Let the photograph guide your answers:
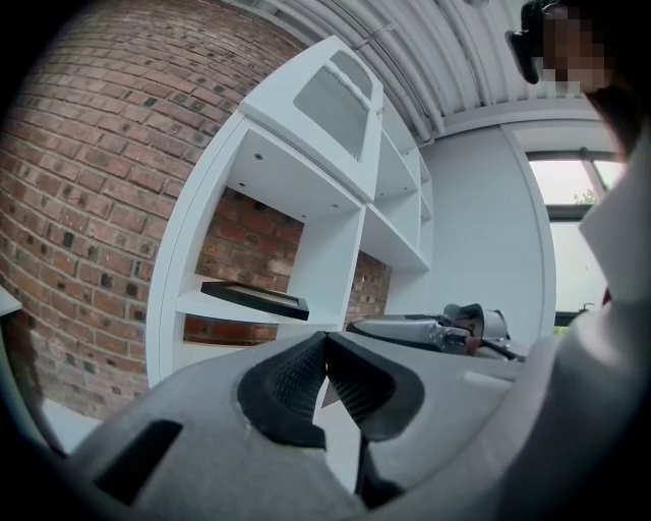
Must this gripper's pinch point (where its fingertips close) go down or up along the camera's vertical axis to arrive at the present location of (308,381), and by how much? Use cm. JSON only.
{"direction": "down", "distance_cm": 2.3}

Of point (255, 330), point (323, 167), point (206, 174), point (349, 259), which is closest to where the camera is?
point (206, 174)

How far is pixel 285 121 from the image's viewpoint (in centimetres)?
17.8

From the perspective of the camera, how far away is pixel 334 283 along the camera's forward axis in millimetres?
325

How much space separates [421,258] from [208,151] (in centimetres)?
78.0

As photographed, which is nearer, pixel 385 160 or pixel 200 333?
pixel 200 333

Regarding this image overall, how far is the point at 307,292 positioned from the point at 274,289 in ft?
0.62

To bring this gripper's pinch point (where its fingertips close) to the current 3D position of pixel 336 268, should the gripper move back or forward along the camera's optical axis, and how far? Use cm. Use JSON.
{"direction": "forward", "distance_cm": 22.3}

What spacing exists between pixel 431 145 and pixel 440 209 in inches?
33.02

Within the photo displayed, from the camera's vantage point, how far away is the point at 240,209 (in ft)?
1.41

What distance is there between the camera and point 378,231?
46.7 centimetres

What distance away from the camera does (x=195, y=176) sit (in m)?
0.13

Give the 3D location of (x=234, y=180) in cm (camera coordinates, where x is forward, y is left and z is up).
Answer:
(30.3, 21.1, 18.0)

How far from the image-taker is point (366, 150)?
313mm

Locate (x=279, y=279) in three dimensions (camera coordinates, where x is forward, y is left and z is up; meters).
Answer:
(0.526, 0.165, -0.074)

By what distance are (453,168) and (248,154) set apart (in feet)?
5.43

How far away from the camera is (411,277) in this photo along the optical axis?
0.85 metres

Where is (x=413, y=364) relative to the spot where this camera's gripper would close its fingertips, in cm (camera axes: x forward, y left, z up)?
(-5.1, -3.4, 0.3)

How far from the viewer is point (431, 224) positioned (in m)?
0.82

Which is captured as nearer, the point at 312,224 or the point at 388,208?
the point at 312,224

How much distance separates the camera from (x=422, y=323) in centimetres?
12.4

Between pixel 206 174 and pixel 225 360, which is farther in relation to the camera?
pixel 206 174

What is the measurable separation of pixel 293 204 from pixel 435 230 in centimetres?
117.9

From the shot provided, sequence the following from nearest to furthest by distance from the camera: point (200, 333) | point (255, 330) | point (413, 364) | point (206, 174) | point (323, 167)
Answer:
point (413, 364)
point (206, 174)
point (323, 167)
point (200, 333)
point (255, 330)

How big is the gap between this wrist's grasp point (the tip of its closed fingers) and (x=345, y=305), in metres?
0.19

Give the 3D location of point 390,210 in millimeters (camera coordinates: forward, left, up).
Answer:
(736, -329, 248)

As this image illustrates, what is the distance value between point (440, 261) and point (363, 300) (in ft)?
2.02
